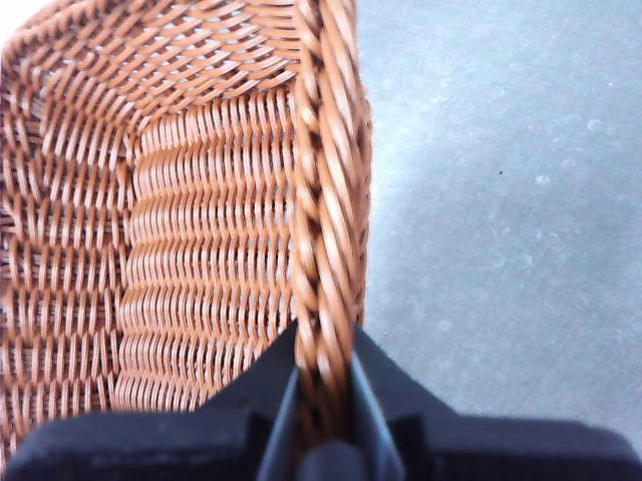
- Distance of pixel column 31, row 50 from the lens?
- Roughly 0.189 m
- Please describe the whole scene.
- An orange-brown wicker basket takes up the left side of the view, with its thick braided rim running down the middle. Dark gripper fingers at the bottom are positioned around the rim. To the right is a plain blue-grey surface with a few small specks.
- At what distance from the camera does the basket at column 181, row 221 appear?
- Roughly 0.228 m
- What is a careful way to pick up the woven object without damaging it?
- Grip the rim gently and lift slowly.
- depth from camera for pixel column 311, row 156
- Roughly 0.101 m
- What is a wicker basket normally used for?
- It is normally used for holding, storing or carrying things.
- Need depth of pixel column 201, row 35 from the camera.
- Roughly 0.181 m
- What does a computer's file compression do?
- It encodes data so that a file takes up less storage space.
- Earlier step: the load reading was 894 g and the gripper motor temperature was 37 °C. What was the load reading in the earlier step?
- 894 g
